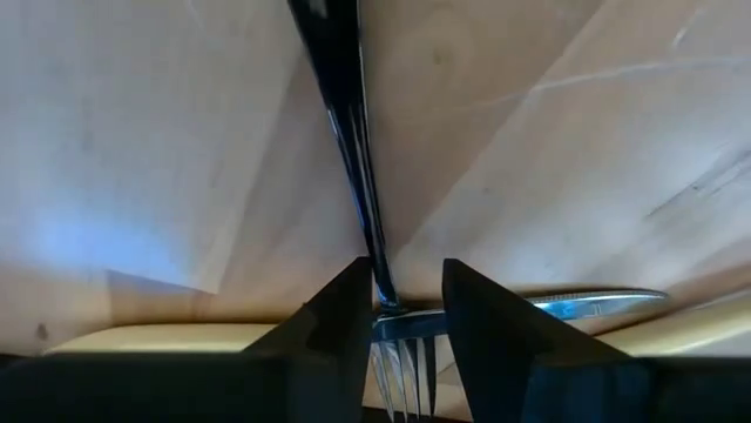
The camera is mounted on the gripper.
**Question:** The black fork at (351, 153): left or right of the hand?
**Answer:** left

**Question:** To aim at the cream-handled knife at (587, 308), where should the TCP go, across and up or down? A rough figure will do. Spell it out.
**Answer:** sixty-one millimetres to the right and twenty millimetres down

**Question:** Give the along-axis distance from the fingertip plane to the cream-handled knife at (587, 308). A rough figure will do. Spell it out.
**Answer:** twelve millimetres

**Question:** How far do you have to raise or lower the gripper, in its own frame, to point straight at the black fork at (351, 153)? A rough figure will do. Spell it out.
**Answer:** thirty-eight millimetres up

